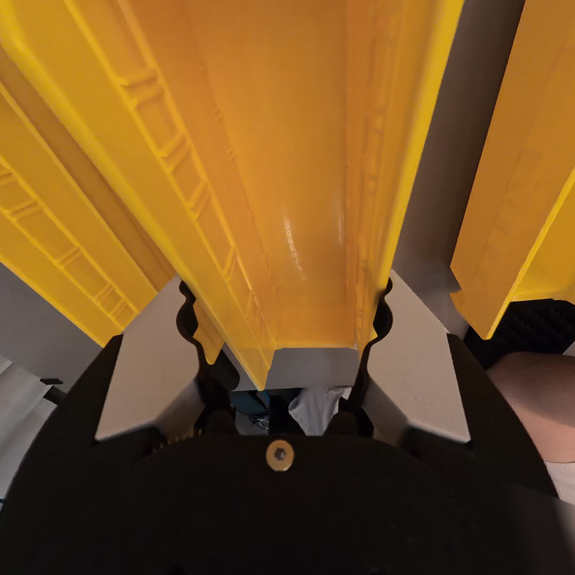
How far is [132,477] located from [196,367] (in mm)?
29

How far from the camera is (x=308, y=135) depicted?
0.16m

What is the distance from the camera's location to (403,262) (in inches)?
11.06

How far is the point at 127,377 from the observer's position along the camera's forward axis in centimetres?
7.1

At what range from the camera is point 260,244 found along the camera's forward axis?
0.723ft

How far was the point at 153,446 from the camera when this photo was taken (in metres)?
0.06

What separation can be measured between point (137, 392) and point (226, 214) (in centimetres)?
11.9

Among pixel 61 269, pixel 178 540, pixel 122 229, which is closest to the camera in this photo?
pixel 178 540

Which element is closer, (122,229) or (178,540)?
(178,540)

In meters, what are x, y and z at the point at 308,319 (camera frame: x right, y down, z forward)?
(0.023, 0.035, 0.262)

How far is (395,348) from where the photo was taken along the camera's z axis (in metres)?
0.08

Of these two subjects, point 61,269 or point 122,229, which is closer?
point 61,269

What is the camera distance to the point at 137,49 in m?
0.09

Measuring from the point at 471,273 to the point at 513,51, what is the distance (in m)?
0.16

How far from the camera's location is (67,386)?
1.818 feet

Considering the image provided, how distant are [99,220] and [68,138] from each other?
73mm

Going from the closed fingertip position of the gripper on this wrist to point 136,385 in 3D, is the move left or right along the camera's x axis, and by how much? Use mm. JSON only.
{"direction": "left", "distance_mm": 42}

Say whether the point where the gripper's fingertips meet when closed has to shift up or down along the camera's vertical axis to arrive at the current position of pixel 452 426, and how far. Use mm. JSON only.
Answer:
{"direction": "down", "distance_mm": 48}

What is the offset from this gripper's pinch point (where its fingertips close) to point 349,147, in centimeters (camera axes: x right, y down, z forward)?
(3.9, -7.3, -0.2)

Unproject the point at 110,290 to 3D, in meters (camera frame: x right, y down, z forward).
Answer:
(-0.190, 0.003, 0.259)

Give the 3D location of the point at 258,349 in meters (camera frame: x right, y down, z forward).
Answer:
(-0.025, 0.054, 0.208)

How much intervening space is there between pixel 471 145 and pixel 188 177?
228mm

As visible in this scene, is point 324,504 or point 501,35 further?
point 501,35

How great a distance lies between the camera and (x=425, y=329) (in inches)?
3.41

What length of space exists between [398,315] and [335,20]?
15.4 cm

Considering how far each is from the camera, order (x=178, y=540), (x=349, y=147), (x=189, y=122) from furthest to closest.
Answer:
(x=349, y=147) → (x=189, y=122) → (x=178, y=540)

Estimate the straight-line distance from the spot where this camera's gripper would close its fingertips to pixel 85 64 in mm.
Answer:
114
